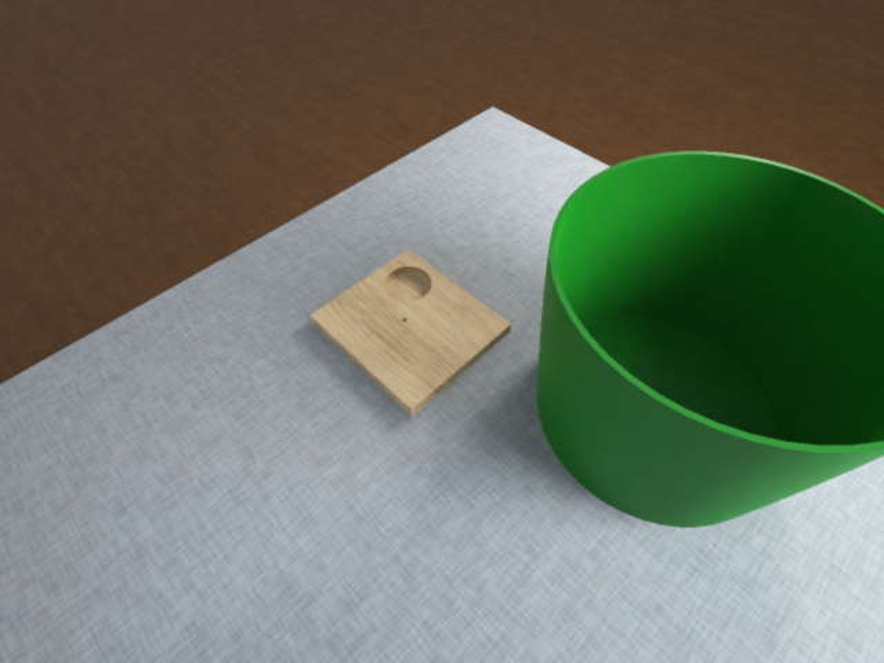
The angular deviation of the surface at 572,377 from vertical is 5°.
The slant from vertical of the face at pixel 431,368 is 90°.
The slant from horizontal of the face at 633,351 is 0°.
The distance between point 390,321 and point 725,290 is 12 in.
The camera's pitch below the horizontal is 53°.
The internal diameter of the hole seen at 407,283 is 2 in.
